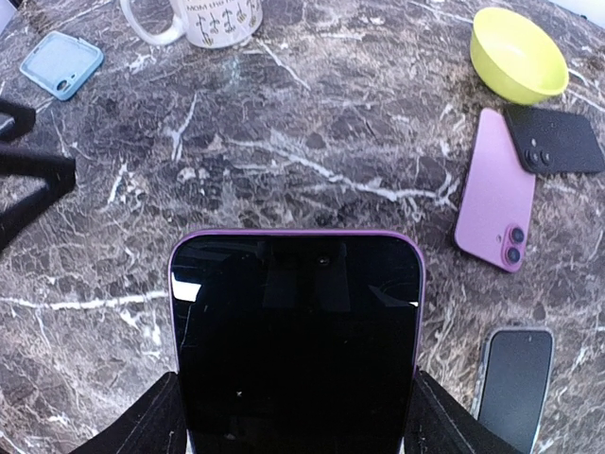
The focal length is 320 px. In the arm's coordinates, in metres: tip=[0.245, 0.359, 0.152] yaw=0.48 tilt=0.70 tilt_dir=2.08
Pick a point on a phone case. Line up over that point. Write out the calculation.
Phone case: at (63, 75)
Where the gripper would land: (294, 392)
Gap right in the image ≈ -0.285 m
Gap up in the image ≈ 0.284 m
Image right, in the arm's axes = (cos(yaw), sin(yaw)) = (cos(0.48), sin(0.48)) = (0.887, 0.462)
Image up, in the arm's axes = (-sin(yaw), cos(yaw)) = (-0.462, 0.887)
Move = gap right × image right + gap up × image up = -0.285 × (0.887, 0.462) + 0.284 × (-0.462, 0.887) = (-0.384, 0.120) m
New position = tip + move = (0.245, 0.359) + (-0.384, 0.120) = (-0.139, 0.479) m
Length of the move = √((-0.384)² + 0.120²) = 0.402 m
Lined up to begin with (within 0.02 m)? 0.402 ≥ 0.02, so no
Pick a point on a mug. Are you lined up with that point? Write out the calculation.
Mug: at (213, 24)
Where the gripper would land: (294, 392)
Gap right in the image ≈ -0.076 m
Gap up in the image ≈ 0.272 m
Image right, in the arm's axes = (cos(yaw), sin(yaw)) = (cos(0.48), sin(0.48)) = (0.887, 0.462)
Image up, in the arm's axes = (-sin(yaw), cos(yaw)) = (-0.462, 0.887)
Move = gap right × image right + gap up × image up = -0.076 × (0.887, 0.462) + 0.272 × (-0.462, 0.887) = (-0.193, 0.206) m
New position = tip + move = (0.245, 0.359) + (-0.193, 0.206) = (0.052, 0.565) m
Length of the move = √((-0.193)² + 0.206²) = 0.282 m
Lined up (within 0.02 m)? 0.282 ≥ 0.02, so no
